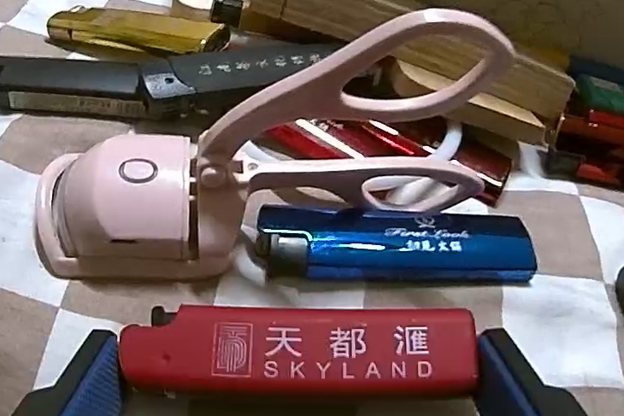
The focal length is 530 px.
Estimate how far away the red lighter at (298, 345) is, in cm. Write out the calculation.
Real size ≈ 1.9 cm
Edges: (297, 396), (299, 308)
Apparent size = sqrt((299 - 297)^2 + (396 - 308)^2) = 88 px
Depth = focal length * real size / apparent size = 530 * 1.9 / 88 = 11.4 cm
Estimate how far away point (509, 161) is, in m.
0.173
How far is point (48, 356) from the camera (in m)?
0.115
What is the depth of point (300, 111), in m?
0.115
